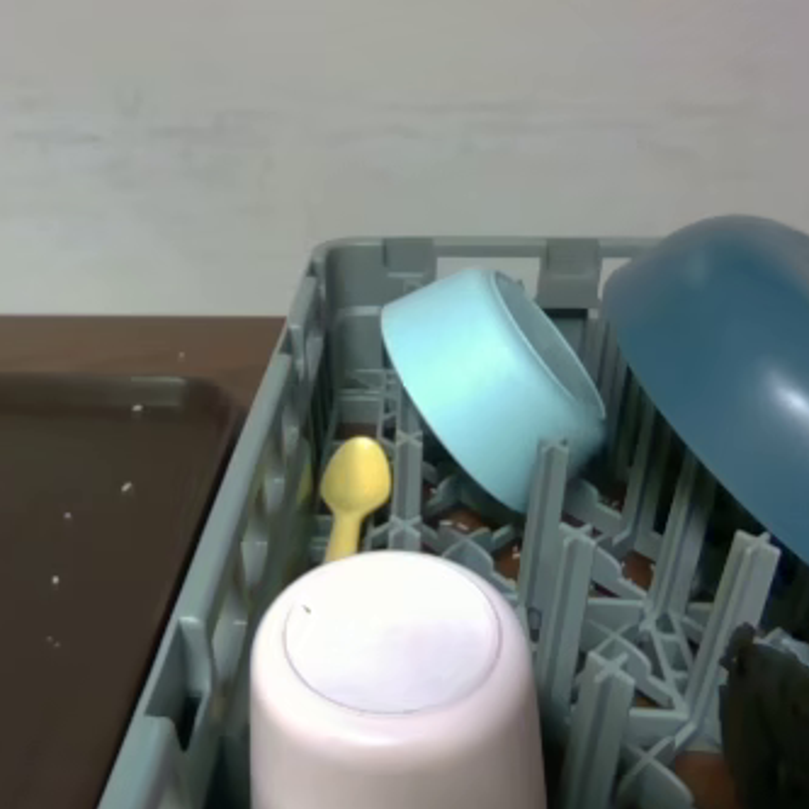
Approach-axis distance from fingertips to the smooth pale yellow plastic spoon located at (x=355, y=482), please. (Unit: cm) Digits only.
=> 25.6
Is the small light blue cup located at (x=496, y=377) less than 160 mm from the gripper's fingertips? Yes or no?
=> no
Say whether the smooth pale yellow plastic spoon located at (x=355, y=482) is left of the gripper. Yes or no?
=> no
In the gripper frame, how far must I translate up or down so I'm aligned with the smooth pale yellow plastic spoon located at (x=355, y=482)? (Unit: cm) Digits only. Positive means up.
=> -10.5
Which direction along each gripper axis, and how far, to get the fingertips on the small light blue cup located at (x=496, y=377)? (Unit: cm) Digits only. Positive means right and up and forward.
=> [6.9, -4.0, 22.3]
